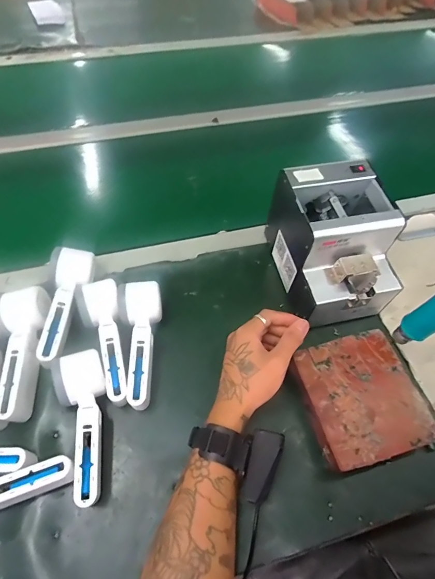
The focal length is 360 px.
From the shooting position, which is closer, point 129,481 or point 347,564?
point 129,481

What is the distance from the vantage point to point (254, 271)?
57.0 centimetres

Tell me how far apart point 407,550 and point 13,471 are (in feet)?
1.692

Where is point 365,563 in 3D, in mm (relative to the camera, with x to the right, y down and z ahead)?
(200, 369, 480)

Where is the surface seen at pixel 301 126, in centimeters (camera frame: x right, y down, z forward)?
(21.3, -41.4, 90.5)

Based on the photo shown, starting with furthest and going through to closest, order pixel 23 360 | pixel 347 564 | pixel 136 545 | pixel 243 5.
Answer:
1. pixel 243 5
2. pixel 347 564
3. pixel 23 360
4. pixel 136 545

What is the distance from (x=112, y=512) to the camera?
39.6 centimetres

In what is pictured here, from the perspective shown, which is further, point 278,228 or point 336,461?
point 278,228

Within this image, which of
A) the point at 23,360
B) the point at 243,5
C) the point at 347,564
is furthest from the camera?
the point at 243,5

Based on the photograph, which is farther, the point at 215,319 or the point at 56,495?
the point at 215,319

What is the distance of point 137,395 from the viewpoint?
42.1 cm

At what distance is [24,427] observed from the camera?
0.429 metres

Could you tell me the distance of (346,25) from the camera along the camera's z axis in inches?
44.70

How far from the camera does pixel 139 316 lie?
1.561 ft

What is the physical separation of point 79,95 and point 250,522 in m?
1.058

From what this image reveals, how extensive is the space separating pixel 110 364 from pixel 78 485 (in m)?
0.130

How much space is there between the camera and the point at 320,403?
1.388ft

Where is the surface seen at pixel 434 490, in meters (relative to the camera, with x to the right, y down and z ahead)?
(0.251, 0.232, 0.412)

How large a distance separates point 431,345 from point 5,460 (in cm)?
54.9

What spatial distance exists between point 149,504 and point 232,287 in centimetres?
30.4

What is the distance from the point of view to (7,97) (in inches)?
36.17

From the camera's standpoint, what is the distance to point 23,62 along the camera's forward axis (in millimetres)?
869

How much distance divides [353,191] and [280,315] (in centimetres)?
20.3
